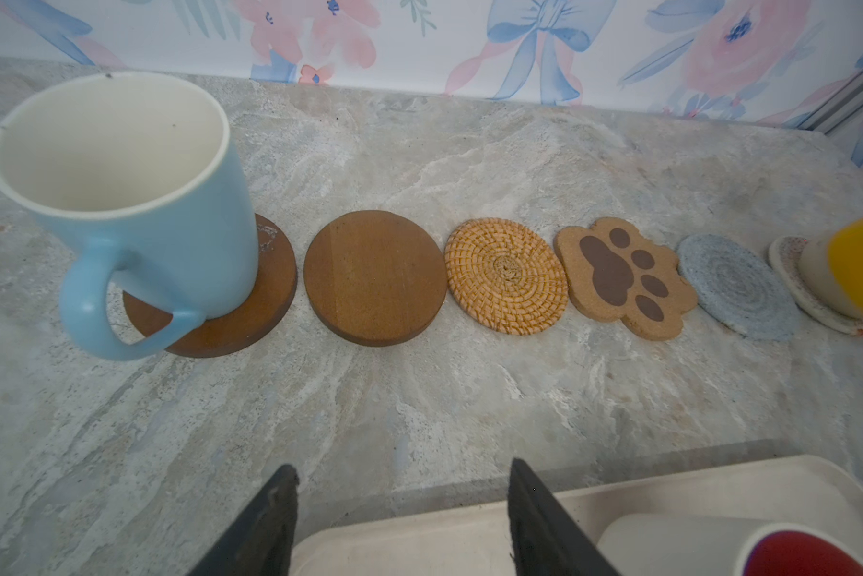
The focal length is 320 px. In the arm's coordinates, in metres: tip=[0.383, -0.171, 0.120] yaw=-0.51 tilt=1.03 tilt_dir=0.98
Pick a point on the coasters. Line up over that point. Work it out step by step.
Coasters: at (374, 277)
Going straight down, the gripper lands at: (370, 498)
Offset right in the image ≈ -0.003 m
Offset up in the image ≈ 0.132 m
Image right, in the arm's axes = (cos(yaw), sin(yaw)) = (cos(-0.51), sin(-0.51)) = (0.873, -0.488)
Image up, in the arm's axes = (-sin(yaw), cos(yaw)) = (0.488, 0.873)
Move = offset right × image right + offset up × image up = -0.003 × (0.873, -0.488) + 0.132 × (0.488, 0.873) = (0.062, 0.117) m
Goal = tip + move = (0.383, -0.171) + (0.062, 0.117) = (0.445, -0.054) m
Length of the move = √(0.062² + 0.117²) = 0.132 m
Lined up already (within 0.02 m)? 0.132 ≥ 0.02, so no
